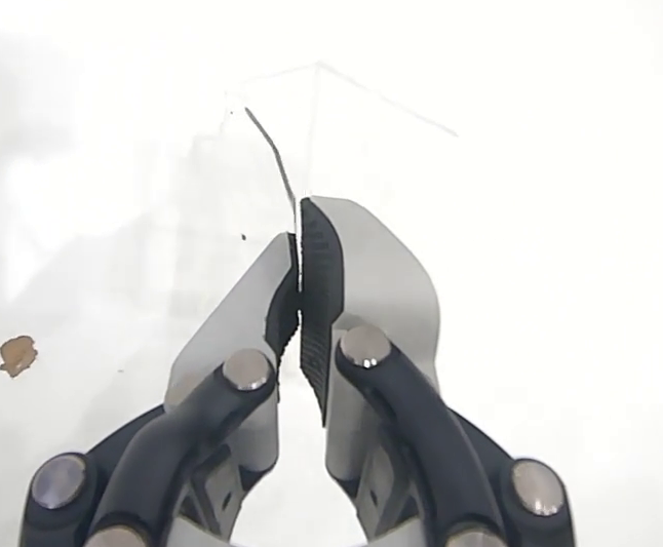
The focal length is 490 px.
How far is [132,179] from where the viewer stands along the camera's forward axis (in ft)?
0.614

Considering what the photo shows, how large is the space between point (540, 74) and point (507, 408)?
0.206 m

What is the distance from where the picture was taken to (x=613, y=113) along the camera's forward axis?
0.347m

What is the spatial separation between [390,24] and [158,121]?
5.08 inches

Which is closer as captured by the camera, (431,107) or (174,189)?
(174,189)

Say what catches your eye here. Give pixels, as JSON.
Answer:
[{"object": "zip tie", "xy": [277, 155]}]

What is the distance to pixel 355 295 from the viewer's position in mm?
97

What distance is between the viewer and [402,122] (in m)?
0.251

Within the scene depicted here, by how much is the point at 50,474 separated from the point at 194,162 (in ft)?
0.477

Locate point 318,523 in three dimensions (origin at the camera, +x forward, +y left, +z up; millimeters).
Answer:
(250, 8, -119)

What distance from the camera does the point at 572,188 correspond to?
0.328 meters

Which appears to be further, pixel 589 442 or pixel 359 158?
pixel 589 442

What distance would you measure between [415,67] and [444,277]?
11.4 centimetres

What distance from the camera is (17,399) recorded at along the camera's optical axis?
178 millimetres

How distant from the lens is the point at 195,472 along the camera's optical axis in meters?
0.074

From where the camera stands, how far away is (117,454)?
0.259 ft

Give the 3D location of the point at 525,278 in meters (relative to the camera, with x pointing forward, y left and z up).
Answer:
(0.311, -0.116, -0.007)

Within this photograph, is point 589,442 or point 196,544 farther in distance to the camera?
point 589,442
